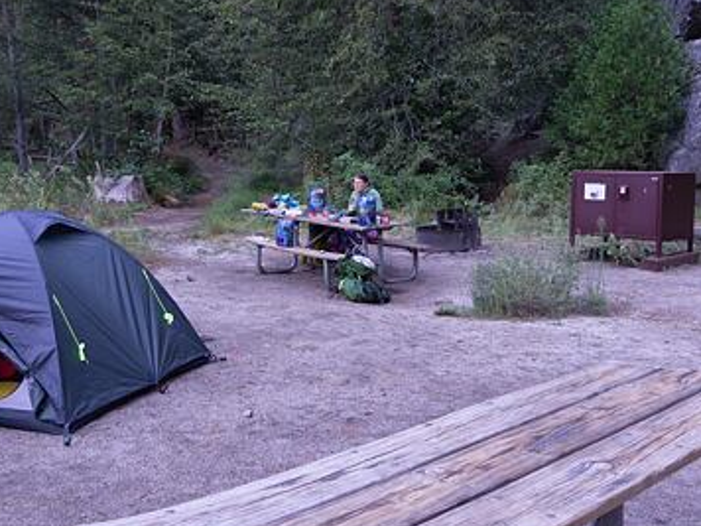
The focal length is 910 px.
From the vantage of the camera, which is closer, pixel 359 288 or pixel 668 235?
pixel 359 288

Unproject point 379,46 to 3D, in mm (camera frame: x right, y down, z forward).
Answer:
(535, -4082, 17111)

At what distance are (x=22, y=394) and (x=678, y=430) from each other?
3.88m

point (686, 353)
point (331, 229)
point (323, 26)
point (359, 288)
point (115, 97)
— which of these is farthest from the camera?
point (115, 97)

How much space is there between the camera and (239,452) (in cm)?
485

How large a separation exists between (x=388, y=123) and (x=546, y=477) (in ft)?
51.7

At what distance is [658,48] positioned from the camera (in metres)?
16.0

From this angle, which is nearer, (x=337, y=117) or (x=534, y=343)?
(x=534, y=343)

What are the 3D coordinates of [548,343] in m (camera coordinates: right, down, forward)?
(1.51, 0.62, 7.21)

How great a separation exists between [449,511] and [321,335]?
556 cm

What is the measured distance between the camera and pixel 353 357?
6.88m

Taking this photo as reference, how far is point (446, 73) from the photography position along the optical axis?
55.9 ft

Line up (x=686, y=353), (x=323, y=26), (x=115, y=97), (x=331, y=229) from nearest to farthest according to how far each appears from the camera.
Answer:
1. (x=686, y=353)
2. (x=331, y=229)
3. (x=323, y=26)
4. (x=115, y=97)

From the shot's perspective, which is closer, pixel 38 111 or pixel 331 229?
pixel 331 229

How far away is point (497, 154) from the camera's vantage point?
65.7 ft

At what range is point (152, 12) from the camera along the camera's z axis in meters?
23.0

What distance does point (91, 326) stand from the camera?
5.69 m

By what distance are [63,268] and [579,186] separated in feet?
24.4

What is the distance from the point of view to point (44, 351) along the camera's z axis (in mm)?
5292

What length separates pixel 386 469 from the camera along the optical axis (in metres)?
2.36

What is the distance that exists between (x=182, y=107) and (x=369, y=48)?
10.8 meters

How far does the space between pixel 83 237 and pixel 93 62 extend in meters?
17.7

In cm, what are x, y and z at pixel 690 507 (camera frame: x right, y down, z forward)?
(148, 106, 419)
